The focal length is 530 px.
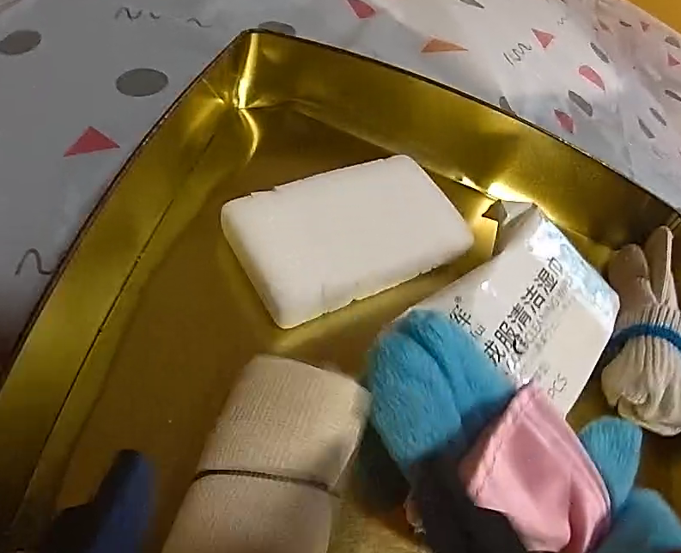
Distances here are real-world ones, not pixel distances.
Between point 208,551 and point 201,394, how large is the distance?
0.07 meters

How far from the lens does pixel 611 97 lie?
487mm

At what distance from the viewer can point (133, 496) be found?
0.09 meters

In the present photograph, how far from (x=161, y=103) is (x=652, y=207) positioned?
0.957 feet

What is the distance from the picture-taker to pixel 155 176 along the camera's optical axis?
7.59 inches

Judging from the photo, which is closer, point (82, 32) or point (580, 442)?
point (580, 442)

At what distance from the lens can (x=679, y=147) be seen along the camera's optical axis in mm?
555

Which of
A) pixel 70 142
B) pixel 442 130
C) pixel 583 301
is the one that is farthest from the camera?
pixel 442 130

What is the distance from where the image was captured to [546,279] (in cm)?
20.5

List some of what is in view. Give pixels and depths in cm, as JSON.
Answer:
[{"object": "rolled sock", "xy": [650, 362], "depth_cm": 20.6}, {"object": "cream bandage roll", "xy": [258, 492], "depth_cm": 13.5}, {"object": "white sponge block", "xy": [345, 247], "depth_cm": 21.0}, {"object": "blue-and-pink plush toy", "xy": [508, 449], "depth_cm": 14.8}, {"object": "gold tin", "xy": [148, 252], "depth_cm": 20.7}]

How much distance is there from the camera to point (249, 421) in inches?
5.96

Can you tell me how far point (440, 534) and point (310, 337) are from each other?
0.12 metres

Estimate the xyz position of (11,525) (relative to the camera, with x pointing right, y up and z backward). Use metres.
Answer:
(-0.098, -0.074, -0.124)

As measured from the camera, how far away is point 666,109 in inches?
24.05

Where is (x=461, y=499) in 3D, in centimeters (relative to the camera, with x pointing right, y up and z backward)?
(2.4, -4.2, -9.4)

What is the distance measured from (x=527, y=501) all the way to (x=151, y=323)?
14.5 centimetres

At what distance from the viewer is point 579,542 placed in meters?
0.13

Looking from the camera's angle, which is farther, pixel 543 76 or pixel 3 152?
pixel 543 76
